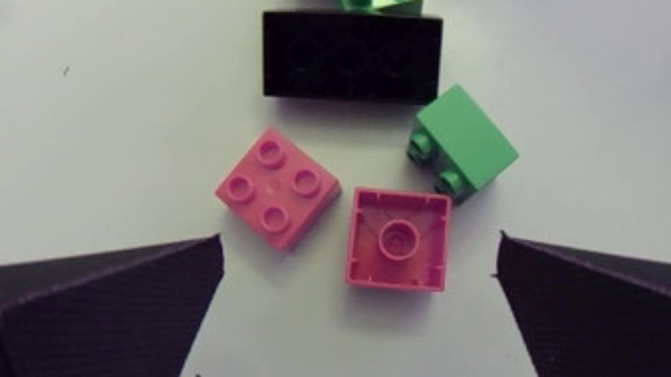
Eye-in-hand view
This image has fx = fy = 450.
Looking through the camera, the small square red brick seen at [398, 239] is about 5.8 in away.
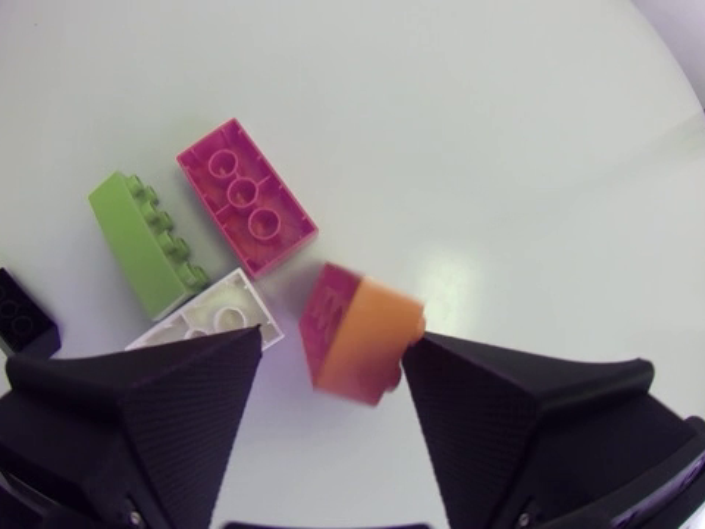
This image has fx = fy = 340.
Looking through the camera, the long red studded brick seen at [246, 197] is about 5.2 in away.
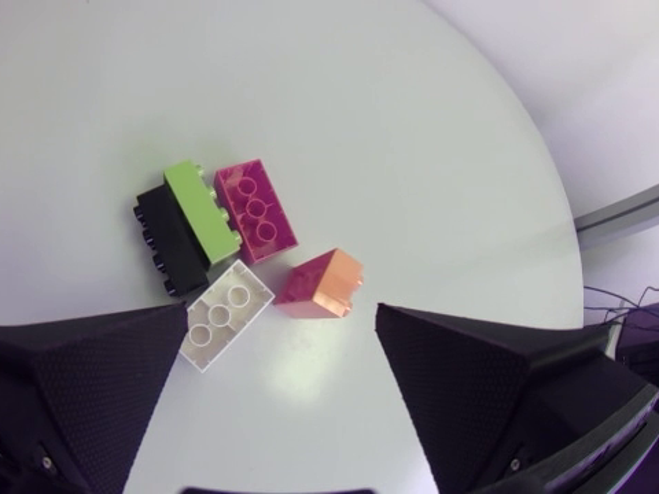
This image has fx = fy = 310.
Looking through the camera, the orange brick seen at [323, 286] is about 6.0 in away.
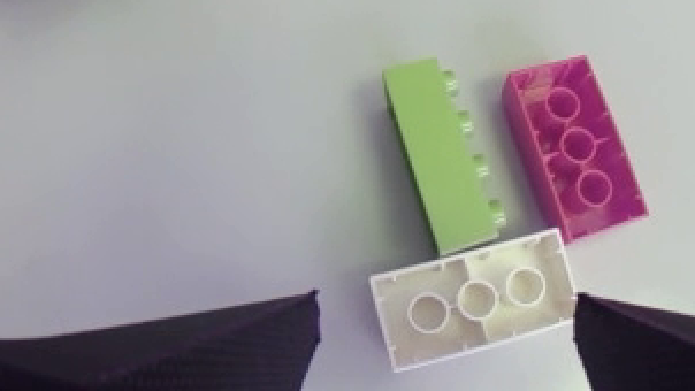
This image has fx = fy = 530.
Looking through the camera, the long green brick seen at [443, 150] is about 6.3 in away.
